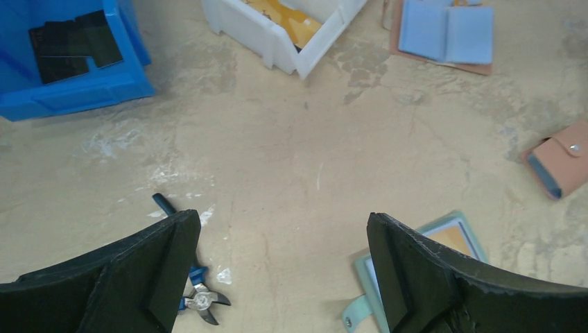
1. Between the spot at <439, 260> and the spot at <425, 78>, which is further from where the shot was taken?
spot at <425, 78>
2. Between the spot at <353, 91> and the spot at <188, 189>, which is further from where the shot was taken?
spot at <353, 91>
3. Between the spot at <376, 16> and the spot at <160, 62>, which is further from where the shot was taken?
spot at <376, 16>
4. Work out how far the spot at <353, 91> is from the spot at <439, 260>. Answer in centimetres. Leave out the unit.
36.1
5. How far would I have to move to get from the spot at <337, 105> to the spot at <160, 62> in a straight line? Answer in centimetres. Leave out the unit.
24.4
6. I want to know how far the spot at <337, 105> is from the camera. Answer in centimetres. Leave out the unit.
40.8
